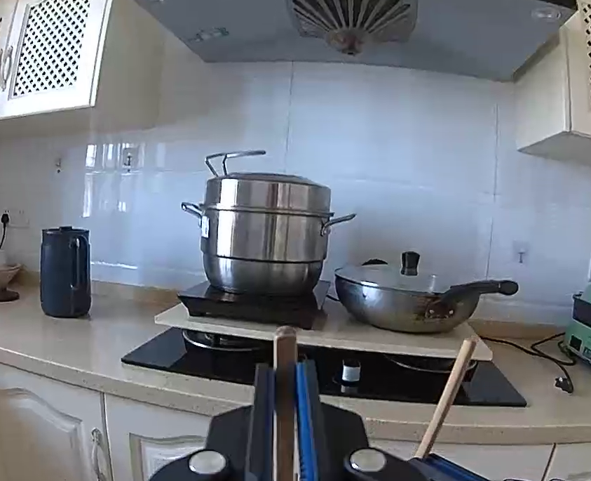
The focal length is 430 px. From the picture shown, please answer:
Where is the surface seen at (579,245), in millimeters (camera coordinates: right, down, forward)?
(846, 1, 1085)

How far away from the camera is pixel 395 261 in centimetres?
117.2

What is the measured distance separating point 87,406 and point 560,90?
118.3cm

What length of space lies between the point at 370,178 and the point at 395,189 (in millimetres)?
76

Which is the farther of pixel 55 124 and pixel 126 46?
pixel 55 124

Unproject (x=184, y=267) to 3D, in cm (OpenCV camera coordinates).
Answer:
(-33.6, 7.9, 127.9)

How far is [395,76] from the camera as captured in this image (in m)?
1.15

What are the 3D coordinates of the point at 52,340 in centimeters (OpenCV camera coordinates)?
(-52.9, 21.3, 81.6)

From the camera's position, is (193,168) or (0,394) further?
(193,168)

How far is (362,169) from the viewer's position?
1174mm

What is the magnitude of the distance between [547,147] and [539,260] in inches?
13.20

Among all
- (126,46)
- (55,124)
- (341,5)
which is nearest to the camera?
(341,5)

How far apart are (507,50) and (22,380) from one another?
1.32m

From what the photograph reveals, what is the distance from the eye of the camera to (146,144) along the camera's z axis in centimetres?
127.0

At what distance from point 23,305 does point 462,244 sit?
1256 mm

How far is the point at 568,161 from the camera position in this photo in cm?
108.0

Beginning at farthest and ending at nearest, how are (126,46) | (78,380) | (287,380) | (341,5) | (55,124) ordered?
(55,124), (126,46), (341,5), (78,380), (287,380)

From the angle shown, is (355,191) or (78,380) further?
(355,191)

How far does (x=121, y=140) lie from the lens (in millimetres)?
1281

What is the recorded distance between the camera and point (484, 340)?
1.07 meters

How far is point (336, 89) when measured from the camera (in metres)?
1.18

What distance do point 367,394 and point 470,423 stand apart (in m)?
0.18

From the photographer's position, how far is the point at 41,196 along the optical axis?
1.34 meters
